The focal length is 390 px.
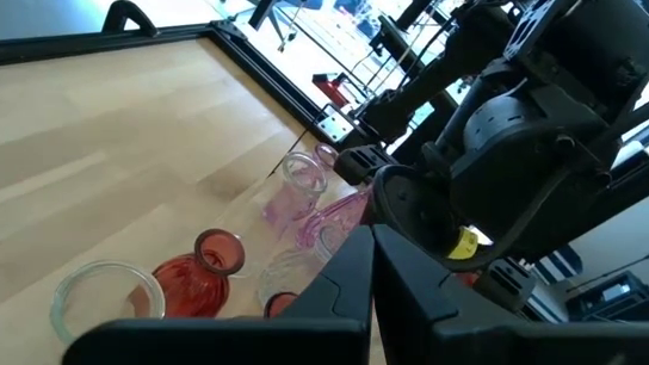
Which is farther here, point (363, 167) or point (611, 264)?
point (611, 264)

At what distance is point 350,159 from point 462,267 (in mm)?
140

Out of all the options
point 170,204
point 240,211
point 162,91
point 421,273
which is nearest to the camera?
point 421,273

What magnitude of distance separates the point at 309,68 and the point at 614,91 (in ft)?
9.109

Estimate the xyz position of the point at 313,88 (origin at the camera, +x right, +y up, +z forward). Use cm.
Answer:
(-2.5, 21.0, 86.1)

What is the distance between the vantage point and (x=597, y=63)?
8.82 inches

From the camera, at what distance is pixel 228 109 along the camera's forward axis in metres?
0.646

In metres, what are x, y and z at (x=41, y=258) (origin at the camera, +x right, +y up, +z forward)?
(-0.250, -0.067, 0.344)

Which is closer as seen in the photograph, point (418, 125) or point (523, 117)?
point (523, 117)

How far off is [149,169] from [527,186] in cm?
42.3

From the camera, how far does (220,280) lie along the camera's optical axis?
0.286 m

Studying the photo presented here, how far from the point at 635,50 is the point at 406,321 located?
0.248 metres

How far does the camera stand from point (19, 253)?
337 mm

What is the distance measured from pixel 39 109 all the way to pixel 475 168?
18.56 inches

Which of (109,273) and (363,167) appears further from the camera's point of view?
(363,167)

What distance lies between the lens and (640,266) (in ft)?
9.748

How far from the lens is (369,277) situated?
0.073 m

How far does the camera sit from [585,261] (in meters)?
3.098

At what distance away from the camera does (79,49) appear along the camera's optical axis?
51.7 cm

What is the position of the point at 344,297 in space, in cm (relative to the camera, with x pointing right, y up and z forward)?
(0.3, -1.9, 6.5)

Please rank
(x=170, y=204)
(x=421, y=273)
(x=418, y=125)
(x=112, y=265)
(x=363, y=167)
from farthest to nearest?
(x=418, y=125), (x=170, y=204), (x=363, y=167), (x=112, y=265), (x=421, y=273)

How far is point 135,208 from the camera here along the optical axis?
0.430 meters

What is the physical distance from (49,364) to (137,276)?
0.180 metres
